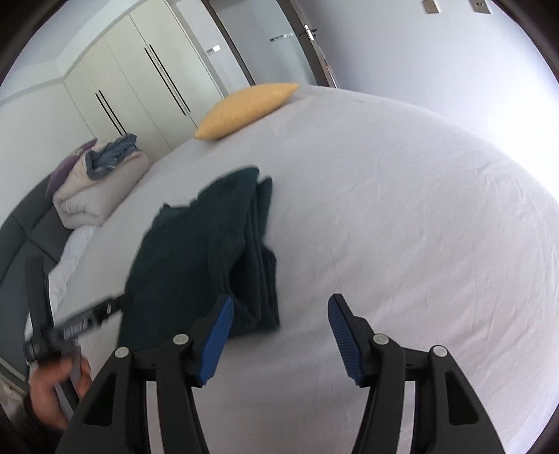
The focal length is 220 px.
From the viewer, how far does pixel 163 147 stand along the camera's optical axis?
1.884 metres

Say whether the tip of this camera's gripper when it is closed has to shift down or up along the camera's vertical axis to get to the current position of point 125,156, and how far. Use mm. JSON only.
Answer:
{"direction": "up", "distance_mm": 532}

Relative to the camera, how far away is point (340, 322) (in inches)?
3.52

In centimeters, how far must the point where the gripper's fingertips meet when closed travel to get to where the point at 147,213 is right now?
48.3

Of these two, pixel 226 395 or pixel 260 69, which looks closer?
pixel 226 395

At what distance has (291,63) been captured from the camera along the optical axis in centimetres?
251.7

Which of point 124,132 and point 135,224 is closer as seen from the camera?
point 135,224

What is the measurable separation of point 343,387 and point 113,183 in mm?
1279

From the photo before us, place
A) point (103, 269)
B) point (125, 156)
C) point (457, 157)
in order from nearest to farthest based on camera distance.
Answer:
point (457, 157), point (103, 269), point (125, 156)

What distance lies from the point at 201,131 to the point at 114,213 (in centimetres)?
64.8

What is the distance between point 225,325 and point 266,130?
1.567 feet

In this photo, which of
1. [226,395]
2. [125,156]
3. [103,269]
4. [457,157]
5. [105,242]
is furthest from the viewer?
[125,156]

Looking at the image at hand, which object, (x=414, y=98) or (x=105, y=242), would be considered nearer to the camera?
(x=105, y=242)

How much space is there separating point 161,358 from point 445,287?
0.150 metres

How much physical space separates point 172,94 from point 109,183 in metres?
1.418

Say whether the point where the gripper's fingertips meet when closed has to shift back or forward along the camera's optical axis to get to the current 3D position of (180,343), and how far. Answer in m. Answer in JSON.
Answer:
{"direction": "back", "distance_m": 0.062}

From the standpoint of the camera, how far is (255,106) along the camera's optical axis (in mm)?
573

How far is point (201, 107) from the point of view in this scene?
185.2cm

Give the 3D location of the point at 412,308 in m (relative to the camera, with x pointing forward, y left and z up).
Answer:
(0.107, -0.078, -0.040)

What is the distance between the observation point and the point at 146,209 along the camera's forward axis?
49.3cm

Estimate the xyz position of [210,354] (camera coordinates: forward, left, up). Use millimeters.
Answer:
(68, 26, -41)

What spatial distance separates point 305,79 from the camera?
8.897ft

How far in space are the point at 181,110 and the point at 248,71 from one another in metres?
1.237

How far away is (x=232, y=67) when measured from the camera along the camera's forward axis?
6.597 ft

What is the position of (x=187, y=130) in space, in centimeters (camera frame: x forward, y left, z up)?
(192.7, 100.1, 118.2)

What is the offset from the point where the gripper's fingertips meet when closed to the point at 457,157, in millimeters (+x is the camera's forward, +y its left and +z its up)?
(33, -191, 128)

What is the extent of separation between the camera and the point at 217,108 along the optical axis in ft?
1.890
